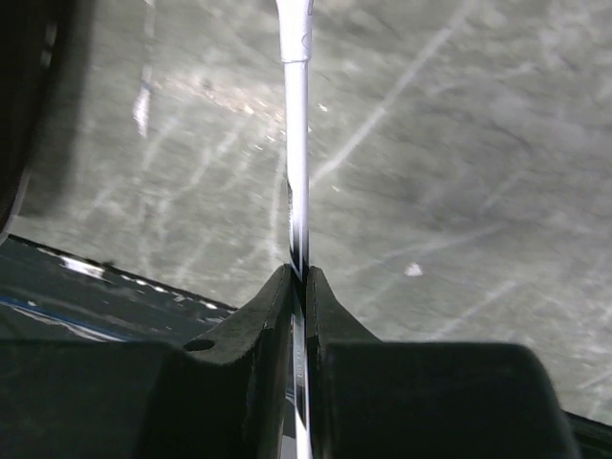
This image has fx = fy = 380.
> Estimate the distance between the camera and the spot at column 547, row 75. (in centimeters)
16.6 centimeters
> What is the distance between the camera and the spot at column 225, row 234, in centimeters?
23.2 centimeters
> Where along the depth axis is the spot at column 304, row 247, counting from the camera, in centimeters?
12.8 centimeters
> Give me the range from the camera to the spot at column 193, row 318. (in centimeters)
26.9 centimeters
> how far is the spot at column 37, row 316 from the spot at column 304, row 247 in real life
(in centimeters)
27.3 centimeters
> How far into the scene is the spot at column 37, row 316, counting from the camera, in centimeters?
28.8 centimeters
